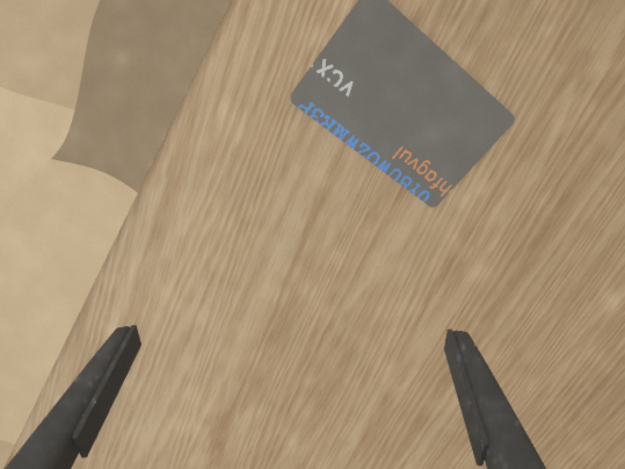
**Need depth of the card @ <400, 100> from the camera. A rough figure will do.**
20 centimetres.

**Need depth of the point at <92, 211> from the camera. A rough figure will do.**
21 centimetres.

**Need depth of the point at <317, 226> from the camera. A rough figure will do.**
22 centimetres.

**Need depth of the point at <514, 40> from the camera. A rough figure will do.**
19 centimetres.

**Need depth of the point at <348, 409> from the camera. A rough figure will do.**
28 centimetres.

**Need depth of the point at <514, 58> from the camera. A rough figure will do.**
19 centimetres.

